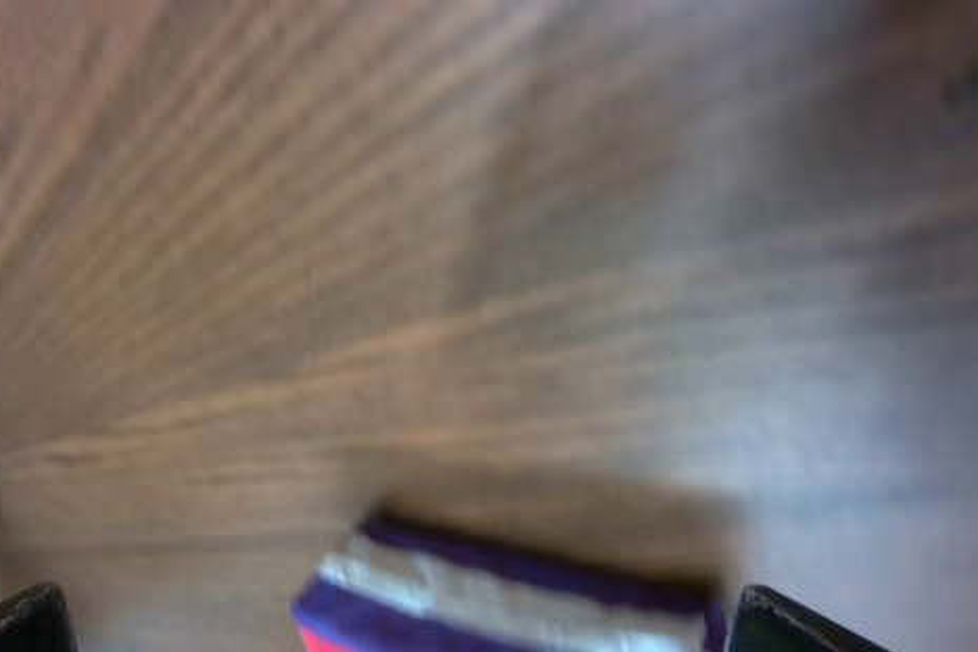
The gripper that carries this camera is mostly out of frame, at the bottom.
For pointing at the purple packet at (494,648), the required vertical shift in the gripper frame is down.
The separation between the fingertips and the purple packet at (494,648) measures 12 cm.
